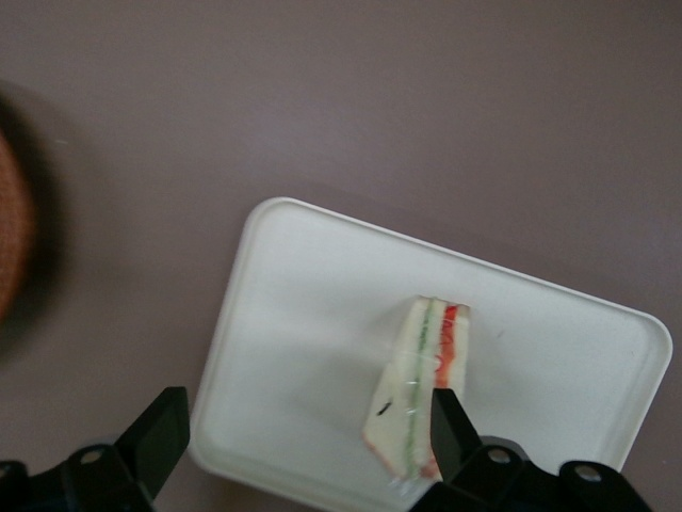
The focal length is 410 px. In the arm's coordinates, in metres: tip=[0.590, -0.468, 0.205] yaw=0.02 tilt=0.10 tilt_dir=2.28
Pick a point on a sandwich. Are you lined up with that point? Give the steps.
Sandwich: at (421, 384)
Where the gripper would land: (344, 300)
Gap right in the picture ~ 0.061 m
Gap up in the picture ~ -0.052 m
Picture right, in the arm's axes = (cos(yaw), sin(yaw)) = (cos(0.02), sin(0.02)) = (1.000, 0.020)
Picture up, in the arm's axes = (-sin(yaw), cos(yaw)) = (-0.020, 1.000)
Move = gap right * picture right + gap up * picture up = 0.061 * (1.000, 0.020) + (-0.052) * (-0.020, 1.000) = (0.062, -0.051) m
New position = tip + move = (0.590, -0.468) + (0.062, -0.051) = (0.652, -0.519) m
Length of the move = sqrt(0.062**2 + (-0.051)**2) = 0.080 m
Lined up (within 0.02 m)? 0.080 >= 0.02, so no
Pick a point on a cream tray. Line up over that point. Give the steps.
Cream tray: at (320, 309)
Where the gripper would land: (344, 300)
Gap right in the picture ~ -0.021 m
Gap up in the picture ~ -0.009 m
Picture right, in the arm's axes = (cos(yaw), sin(yaw)) = (cos(0.02), sin(0.02)) = (1.000, 0.020)
Picture up, in the arm's axes = (-sin(yaw), cos(yaw)) = (-0.020, 1.000)
Move = gap right * picture right + gap up * picture up = -0.021 * (1.000, 0.020) + (-0.009) * (-0.020, 1.000) = (-0.021, -0.009) m
New position = tip + move = (0.590, -0.468) + (-0.021, -0.009) = (0.569, -0.477) m
Length of the move = sqrt((-0.021)**2 + (-0.009)**2) = 0.023 m
Lined up before moving (within 0.02 m)? 0.023 >= 0.02, so no
